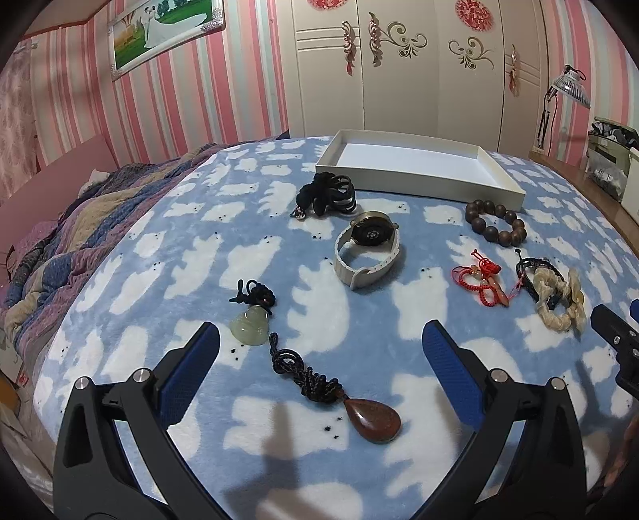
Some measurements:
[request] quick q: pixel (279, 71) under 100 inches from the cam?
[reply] yes
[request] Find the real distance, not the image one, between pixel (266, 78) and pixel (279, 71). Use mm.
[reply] 109 millimetres
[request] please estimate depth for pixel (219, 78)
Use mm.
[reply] 1455 millimetres
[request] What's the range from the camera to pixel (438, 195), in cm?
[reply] 31.5 centimetres
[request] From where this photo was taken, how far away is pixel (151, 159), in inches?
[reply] 75.6 inches
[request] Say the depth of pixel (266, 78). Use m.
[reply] 1.461 metres
